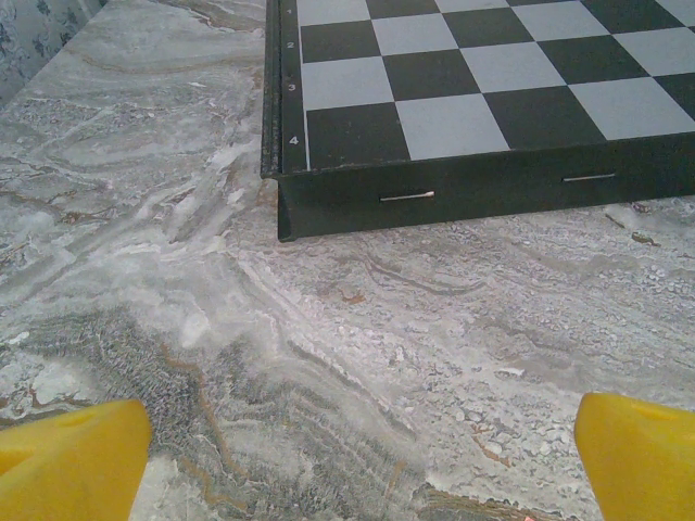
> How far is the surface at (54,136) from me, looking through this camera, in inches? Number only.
10.1
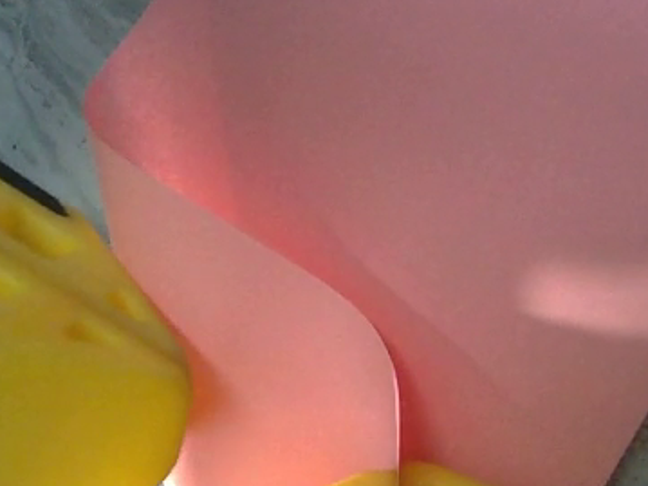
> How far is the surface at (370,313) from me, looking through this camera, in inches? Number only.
3.9
